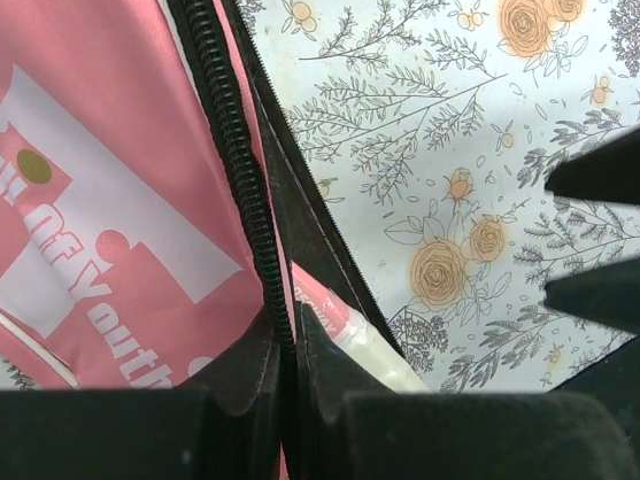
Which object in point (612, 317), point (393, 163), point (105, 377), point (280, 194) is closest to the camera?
point (612, 317)

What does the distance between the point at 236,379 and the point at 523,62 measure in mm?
295

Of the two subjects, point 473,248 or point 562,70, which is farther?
point 562,70

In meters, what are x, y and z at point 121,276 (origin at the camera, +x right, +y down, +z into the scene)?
(-0.082, 0.015, 0.181)

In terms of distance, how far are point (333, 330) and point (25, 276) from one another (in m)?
0.13

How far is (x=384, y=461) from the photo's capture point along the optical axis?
3.6 centimetres

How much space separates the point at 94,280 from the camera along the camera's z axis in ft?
0.59

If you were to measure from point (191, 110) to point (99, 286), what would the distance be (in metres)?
0.08

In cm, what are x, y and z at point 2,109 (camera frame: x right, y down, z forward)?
(-12.6, -5.2, 17.3)

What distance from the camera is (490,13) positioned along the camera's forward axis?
287 millimetres

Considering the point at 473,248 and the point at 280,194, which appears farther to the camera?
the point at 473,248

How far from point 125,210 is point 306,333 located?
10.5 centimetres

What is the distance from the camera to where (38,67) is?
0.17 meters

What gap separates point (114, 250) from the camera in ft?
0.59

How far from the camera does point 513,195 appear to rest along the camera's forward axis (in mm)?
293

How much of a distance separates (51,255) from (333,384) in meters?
0.15

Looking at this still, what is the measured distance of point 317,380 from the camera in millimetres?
84

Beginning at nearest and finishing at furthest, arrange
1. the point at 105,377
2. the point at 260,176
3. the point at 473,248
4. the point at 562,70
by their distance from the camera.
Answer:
the point at 260,176 < the point at 105,377 < the point at 473,248 < the point at 562,70

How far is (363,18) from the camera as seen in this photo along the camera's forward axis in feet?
0.83

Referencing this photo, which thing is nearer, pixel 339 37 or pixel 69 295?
pixel 69 295

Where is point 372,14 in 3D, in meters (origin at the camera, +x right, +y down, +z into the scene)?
(0.029, -0.125, 0.255)

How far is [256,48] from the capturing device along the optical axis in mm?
229

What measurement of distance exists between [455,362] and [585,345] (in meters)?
0.11
